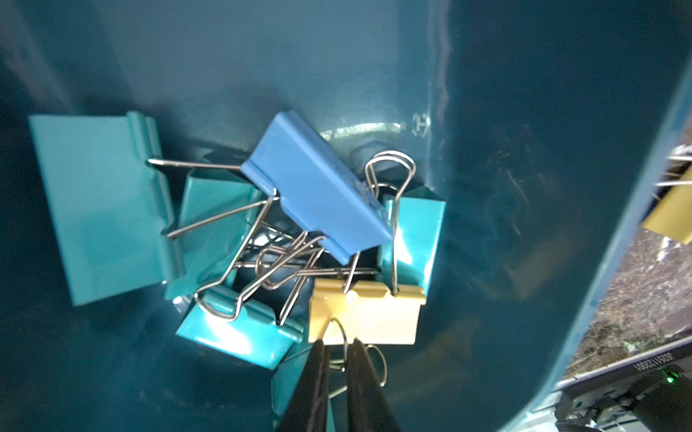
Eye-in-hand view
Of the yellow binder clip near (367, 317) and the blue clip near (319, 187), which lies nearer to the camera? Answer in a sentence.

It's the blue clip.

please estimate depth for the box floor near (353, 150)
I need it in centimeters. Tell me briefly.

10.1cm.

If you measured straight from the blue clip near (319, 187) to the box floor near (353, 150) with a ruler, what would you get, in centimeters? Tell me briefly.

Roughly 3.2cm.

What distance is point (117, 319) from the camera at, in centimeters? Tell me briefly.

Around 9.2cm.

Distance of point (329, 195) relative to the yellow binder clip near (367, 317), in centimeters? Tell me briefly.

Close to 5.9cm.

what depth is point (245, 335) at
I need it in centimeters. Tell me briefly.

Close to 10.9cm.

